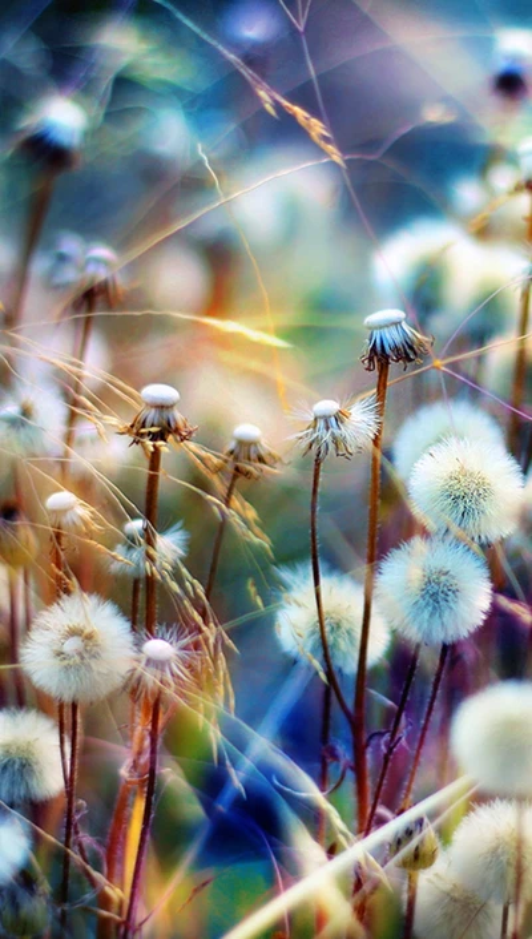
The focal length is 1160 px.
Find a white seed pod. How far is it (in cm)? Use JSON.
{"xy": [434, 591], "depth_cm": 33.7}
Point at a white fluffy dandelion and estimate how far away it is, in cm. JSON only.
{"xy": [468, 490], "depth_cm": 33.7}
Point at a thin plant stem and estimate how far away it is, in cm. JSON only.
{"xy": [366, 611], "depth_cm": 33.9}
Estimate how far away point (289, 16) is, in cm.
46.5
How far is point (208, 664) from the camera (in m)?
0.329
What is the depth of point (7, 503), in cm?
38.0
